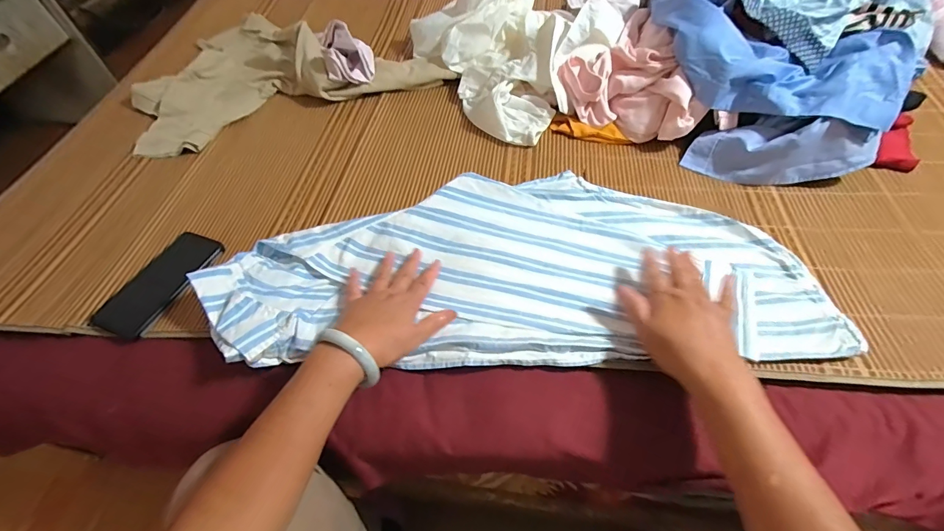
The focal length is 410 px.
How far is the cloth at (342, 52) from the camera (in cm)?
77.1
